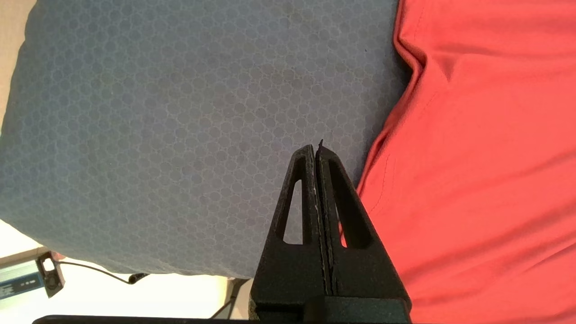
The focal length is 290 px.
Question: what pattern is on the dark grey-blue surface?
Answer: small honeycomb-like hexagons

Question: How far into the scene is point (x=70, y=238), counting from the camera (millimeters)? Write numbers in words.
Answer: Two hundred five millimetres

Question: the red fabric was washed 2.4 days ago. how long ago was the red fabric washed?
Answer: the red fabric was washed 2.4 days ago.

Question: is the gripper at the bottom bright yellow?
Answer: no, it's black

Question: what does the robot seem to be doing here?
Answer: probably handling or folding fabric

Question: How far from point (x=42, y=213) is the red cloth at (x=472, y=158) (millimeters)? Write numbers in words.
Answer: Three hundred twenty-two millimetres

